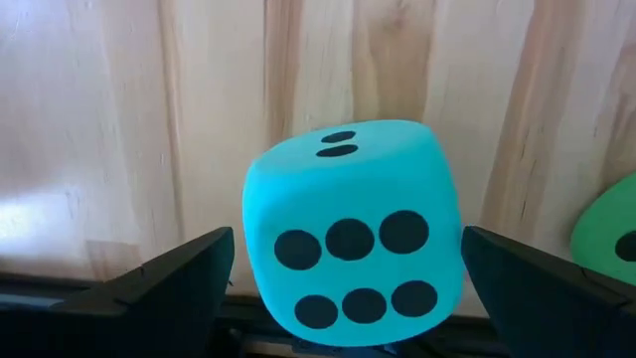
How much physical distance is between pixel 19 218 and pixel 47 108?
84 millimetres

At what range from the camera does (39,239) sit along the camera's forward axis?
21.9 cm

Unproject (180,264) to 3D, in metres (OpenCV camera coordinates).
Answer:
(-0.033, 0.019, 0.075)

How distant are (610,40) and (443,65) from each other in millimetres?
78

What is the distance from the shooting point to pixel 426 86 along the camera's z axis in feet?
0.550

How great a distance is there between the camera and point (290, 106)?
177 mm

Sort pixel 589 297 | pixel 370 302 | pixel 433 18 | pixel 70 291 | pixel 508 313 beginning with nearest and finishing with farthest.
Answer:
pixel 589 297
pixel 508 313
pixel 370 302
pixel 433 18
pixel 70 291

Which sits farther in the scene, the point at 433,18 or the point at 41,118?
the point at 41,118

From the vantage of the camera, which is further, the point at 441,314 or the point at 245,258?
the point at 245,258

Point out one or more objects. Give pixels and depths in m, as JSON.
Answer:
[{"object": "teal die", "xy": [354, 239], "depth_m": 0.106}]

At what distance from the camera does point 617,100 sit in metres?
0.163

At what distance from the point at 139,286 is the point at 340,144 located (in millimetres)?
83

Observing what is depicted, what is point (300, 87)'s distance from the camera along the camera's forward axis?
0.566 ft

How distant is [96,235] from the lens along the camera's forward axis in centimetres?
21.6

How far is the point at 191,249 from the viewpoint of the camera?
0.085 metres

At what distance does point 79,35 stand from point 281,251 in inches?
6.60

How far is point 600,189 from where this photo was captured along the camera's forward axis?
0.180 meters

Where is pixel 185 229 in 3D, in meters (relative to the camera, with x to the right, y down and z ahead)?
(-0.088, 0.031, 0.209)
